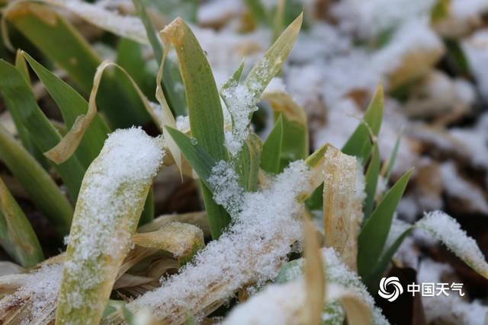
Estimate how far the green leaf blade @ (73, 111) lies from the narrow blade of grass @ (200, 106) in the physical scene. 6.8 centimeters
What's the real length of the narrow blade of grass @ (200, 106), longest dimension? 9.3 centimeters
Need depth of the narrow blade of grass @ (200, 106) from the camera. 37.1 centimeters
